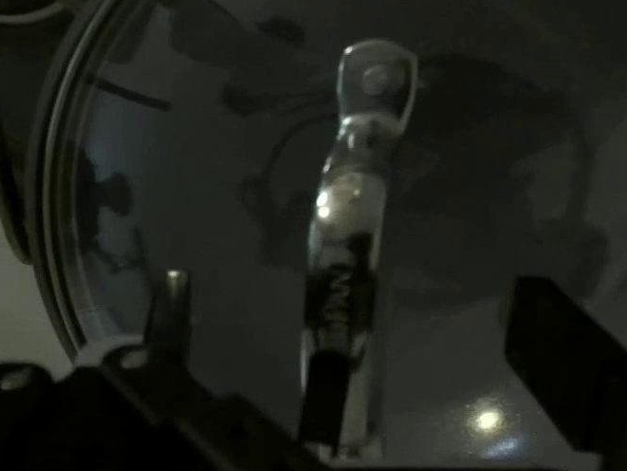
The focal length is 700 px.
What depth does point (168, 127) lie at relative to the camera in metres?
0.201

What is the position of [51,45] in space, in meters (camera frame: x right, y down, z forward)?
(-0.116, -0.084, 0.297)

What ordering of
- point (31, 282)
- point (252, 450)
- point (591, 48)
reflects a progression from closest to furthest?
point (252, 450)
point (591, 48)
point (31, 282)

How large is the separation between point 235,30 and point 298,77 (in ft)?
0.072

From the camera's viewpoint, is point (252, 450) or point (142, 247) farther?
point (142, 247)

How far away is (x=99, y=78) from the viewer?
19.0 centimetres

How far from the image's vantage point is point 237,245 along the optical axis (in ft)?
0.708

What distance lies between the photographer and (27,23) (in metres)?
0.292

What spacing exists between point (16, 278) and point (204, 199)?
0.487 feet

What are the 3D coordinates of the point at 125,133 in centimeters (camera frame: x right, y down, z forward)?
(-5.5, -3.0, 19.9)

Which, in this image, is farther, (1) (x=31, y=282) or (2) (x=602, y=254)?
(1) (x=31, y=282)

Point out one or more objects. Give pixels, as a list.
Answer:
- lid (464, 185)

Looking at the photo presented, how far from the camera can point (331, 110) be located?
204 millimetres

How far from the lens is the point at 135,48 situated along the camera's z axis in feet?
0.620

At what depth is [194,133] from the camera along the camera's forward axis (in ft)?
0.667

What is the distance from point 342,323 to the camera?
0.147 metres

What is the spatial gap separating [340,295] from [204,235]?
7.8 centimetres

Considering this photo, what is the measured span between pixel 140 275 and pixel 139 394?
11.4 centimetres
